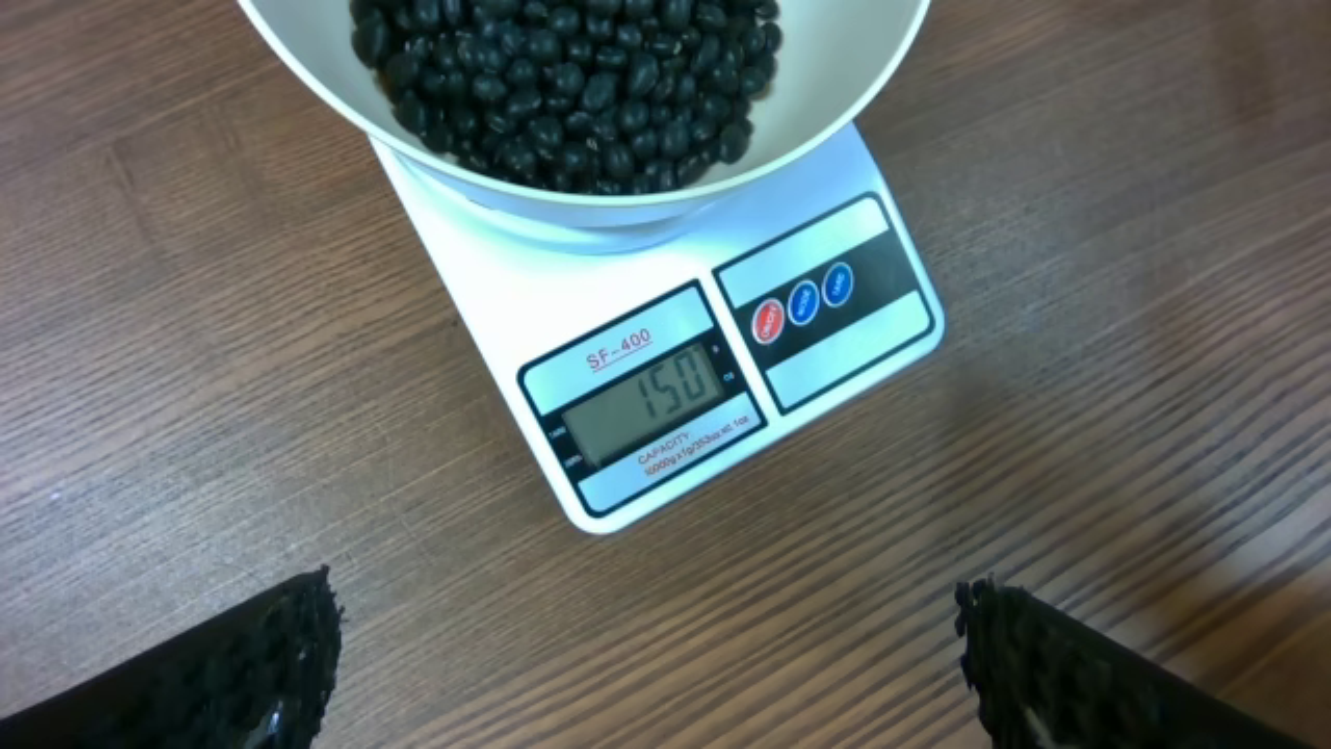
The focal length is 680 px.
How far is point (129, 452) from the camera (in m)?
0.216
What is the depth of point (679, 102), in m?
0.200
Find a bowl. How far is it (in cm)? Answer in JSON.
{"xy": [847, 34], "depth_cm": 18.5}
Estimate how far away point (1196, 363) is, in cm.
27.9
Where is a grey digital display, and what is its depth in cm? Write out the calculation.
Pixel: (672, 392)
Opposite edges: (577, 442), (713, 368)
Apparent size = sqrt((713 - 577)^2 + (442 - 368)^2) = 155 px
True size: about 5.1 cm
Depth = focal length * true size / apparent size = 680 * 5.1 / 155 = 22.4 cm
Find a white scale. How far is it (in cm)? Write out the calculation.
Pixel: (676, 350)
Opposite edges: (479, 346), (863, 146)
Apparent size = sqrt((863 - 479)^2 + (346 - 146)^2) = 433 px
True size: about 14.9 cm
Depth = focal length * true size / apparent size = 680 * 14.9 / 433 = 23.4 cm
